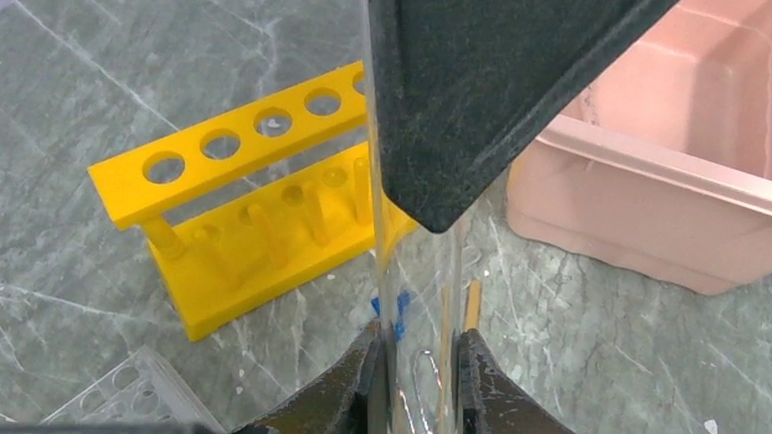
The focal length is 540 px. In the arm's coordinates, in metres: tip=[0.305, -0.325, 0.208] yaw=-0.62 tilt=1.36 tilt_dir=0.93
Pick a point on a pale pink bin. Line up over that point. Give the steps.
Pale pink bin: pixel (714, 203)
Where the gripper would land: (429, 338)
Offset right in the image ~ 0.147 m
Offset up in the image ~ 0.106 m
Image right, in the arm's axes = (cos(yaw), sin(yaw)) = (cos(-0.62), sin(-0.62)) = (0.814, -0.581)
Image up, in the arm's axes = (-sin(yaw), cos(yaw)) = (0.581, 0.814)
Move = offset right * image right + offset up * image up = 0.147 * (0.814, -0.581) + 0.106 * (0.581, 0.814) = (0.181, 0.001) m
New position = tip + move = (0.305, -0.325) + (0.181, 0.001) = (0.486, -0.324) m
Distance to move = sqrt(0.181**2 + 0.001**2) = 0.181 m
Lined up to begin with (within 0.02 m)? 0.181 >= 0.02, so no
